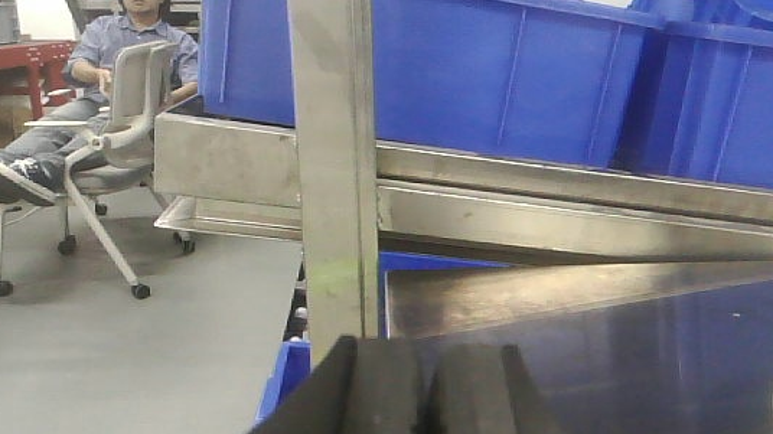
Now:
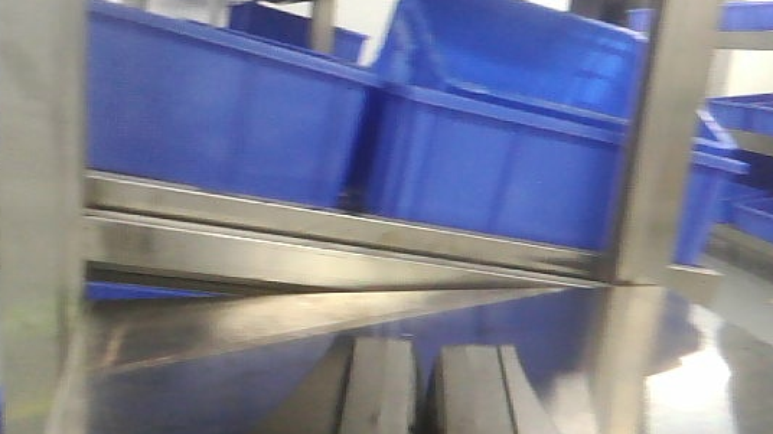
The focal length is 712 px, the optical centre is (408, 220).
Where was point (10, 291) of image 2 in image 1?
[314, 261]
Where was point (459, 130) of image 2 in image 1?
[766, 70]
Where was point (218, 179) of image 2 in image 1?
[489, 143]
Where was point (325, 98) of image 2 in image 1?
[600, 48]
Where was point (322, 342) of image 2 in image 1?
[629, 318]
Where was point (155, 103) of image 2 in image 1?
[426, 68]
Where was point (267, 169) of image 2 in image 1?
[538, 130]
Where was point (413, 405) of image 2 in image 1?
on the gripper
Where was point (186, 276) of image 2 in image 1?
[472, 245]
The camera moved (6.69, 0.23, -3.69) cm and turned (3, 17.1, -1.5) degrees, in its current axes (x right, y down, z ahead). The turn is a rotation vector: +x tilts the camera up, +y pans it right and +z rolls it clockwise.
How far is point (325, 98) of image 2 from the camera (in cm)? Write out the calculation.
Match in image 1: (600, 48)
Lens distortion: small
Without the rotation = (600, 48) rotated by (-3, -17.1, 1.5) degrees = (386, 95)
Parallax in x = 386 - 325 = 61 px
Pixels from centre = 386 - 408 = -22 px
Depth = (focal length · move right - pixels from centre · move ahead) / parallax = (712 · 6.69 - (-22) · (-3.69)) / 61 = (4763.28 - 81.18) / 61 = 4682.1 / 61 = 76.8 cm
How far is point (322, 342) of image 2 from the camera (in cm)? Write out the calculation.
Match in image 1: (629, 318)
Lens distortion: small
Without the rotation = (629, 318) rotated by (-3, -17.1, 1.5) degrees = (408, 354)
Parallax in x = 408 - 322 = 86 px
Pixels from centre = 408 - 408 = 0 px
Depth = (focal length · move right - pixels from centre · move ahead) / parallax = (712 · 6.69 - 0 · (-3.69)) / 86 = (4763.28 - 0) / 86 = 4763.28 / 86 = 55.4 cm
